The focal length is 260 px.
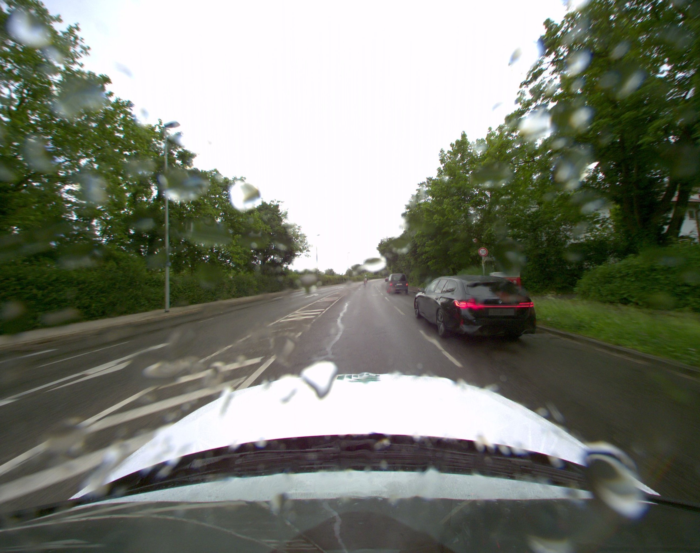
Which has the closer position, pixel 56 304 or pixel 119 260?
pixel 56 304

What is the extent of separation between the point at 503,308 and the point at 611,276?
730cm

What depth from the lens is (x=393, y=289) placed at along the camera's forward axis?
79.5 feet

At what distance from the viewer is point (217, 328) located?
786cm

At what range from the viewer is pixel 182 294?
16707mm

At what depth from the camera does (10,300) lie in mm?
8676

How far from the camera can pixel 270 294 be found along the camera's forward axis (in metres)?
26.5

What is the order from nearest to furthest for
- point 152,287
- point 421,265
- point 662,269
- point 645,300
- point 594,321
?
point 594,321 < point 662,269 < point 645,300 < point 152,287 < point 421,265

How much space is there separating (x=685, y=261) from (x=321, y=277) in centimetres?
5459

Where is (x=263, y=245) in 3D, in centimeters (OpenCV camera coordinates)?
(-1017, -319, 2909)

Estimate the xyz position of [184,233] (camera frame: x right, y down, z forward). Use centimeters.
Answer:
(-1245, -299, 1910)

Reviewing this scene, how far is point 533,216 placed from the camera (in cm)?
1623

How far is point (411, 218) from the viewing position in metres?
27.5

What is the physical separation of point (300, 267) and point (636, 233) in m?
59.0

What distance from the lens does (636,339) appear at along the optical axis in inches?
192

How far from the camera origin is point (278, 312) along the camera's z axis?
1066 centimetres

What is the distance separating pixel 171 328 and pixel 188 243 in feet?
38.5

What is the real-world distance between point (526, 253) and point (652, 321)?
42.4 feet

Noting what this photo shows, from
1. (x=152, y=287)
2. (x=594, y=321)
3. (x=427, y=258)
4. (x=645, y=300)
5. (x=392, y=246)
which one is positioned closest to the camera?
(x=594, y=321)

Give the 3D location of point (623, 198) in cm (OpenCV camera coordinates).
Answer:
(1116, -311, 1086)

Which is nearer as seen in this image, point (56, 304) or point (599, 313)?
point (599, 313)

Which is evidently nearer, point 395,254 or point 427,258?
point 427,258

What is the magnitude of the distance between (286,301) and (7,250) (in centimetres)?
1204
